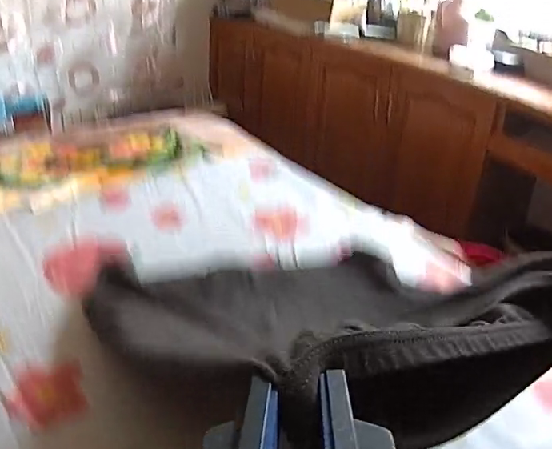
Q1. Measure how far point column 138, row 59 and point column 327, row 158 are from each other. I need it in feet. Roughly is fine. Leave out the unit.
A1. 3

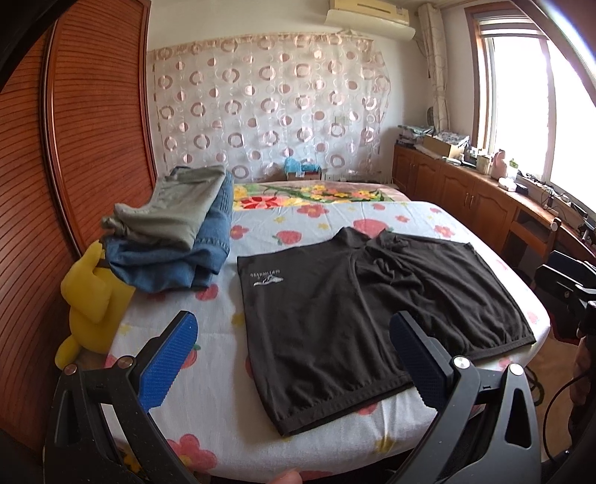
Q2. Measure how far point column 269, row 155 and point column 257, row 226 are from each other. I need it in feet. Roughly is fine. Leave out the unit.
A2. 5

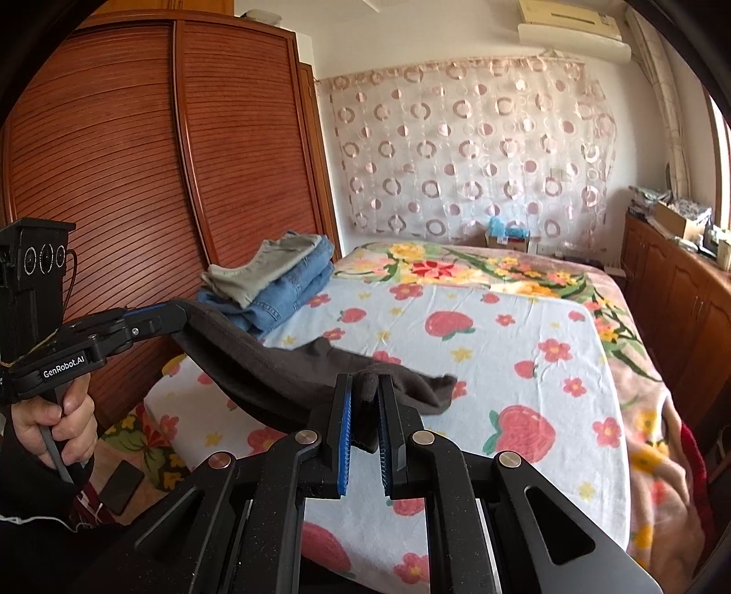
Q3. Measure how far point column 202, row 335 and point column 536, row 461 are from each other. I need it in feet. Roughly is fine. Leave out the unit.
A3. 1

